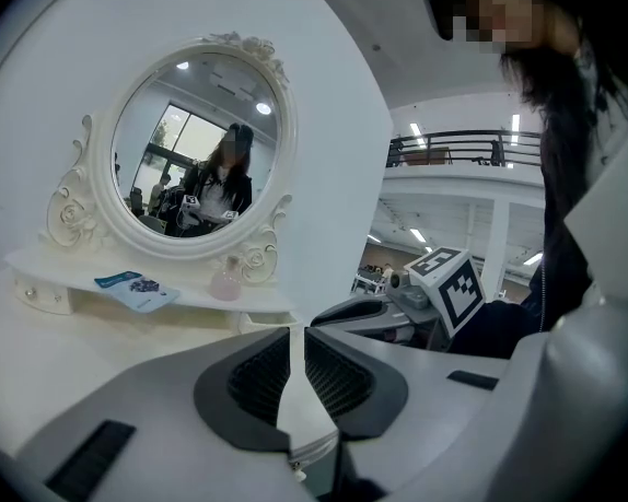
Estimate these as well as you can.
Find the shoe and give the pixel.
There isn't a shoe in this view.
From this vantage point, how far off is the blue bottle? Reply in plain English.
I can't answer that: there isn't a blue bottle in the photo.
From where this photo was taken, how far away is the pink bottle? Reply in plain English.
Close to 35.3 centimeters.
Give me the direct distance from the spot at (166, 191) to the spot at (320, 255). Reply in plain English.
Around 58.1 centimeters, point to point.
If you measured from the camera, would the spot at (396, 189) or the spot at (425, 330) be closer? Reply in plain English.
The closer one is the spot at (425, 330).
